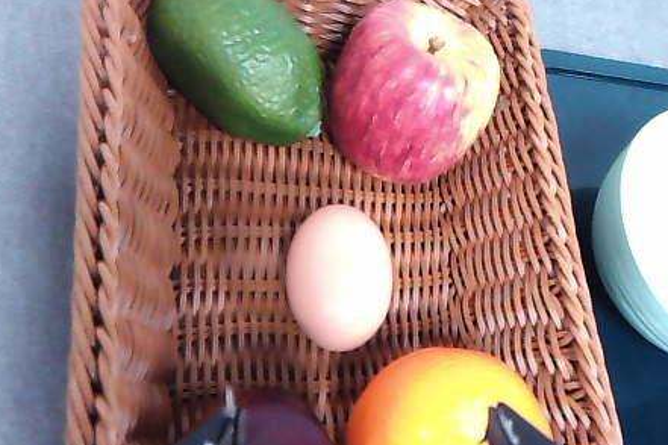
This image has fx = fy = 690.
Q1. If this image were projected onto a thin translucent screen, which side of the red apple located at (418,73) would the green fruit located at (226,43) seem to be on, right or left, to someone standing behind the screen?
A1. Right.

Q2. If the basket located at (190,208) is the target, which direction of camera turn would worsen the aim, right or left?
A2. Right.

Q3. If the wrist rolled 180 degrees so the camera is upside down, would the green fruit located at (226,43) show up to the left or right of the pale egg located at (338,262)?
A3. Right.

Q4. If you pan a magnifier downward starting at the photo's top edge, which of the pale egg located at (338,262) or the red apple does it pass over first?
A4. The red apple.

